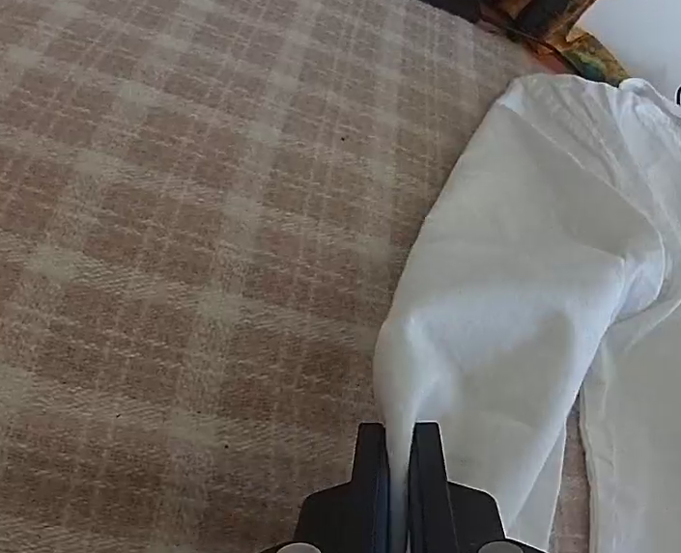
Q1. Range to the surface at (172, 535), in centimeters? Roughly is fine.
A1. 13 centimeters

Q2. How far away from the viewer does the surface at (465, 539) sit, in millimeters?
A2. 84 millimeters

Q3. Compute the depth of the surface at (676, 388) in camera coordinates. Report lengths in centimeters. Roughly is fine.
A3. 21 centimeters

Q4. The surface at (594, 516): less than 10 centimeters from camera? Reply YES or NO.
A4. NO

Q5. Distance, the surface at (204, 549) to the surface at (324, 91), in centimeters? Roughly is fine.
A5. 19 centimeters

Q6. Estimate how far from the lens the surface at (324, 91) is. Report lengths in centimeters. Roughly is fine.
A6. 24 centimeters

